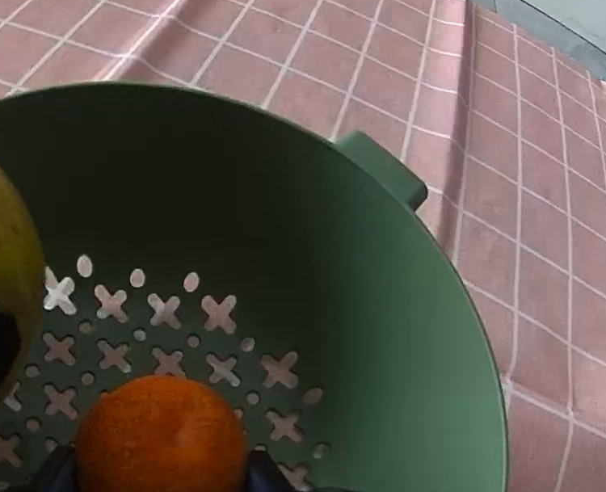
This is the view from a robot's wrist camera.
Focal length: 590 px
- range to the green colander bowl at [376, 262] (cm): 19.1
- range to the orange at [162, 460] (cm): 11.9
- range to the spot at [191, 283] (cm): 22.8
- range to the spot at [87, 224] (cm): 20.6
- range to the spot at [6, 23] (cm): 29.4
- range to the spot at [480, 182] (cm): 33.4
